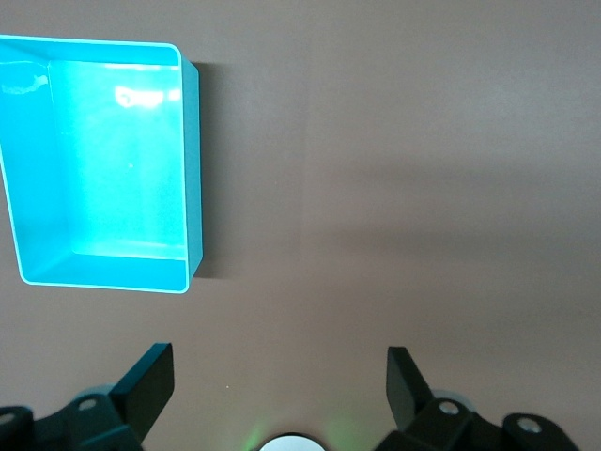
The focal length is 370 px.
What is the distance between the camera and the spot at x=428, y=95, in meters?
0.527 meters
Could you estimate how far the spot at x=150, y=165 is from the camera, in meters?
0.560 meters
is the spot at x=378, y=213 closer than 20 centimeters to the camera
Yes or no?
No
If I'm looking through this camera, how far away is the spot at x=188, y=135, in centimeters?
48.8 centimeters
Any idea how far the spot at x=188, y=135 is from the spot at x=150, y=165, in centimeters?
11.2 centimeters
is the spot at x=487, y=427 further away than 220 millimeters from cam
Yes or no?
No
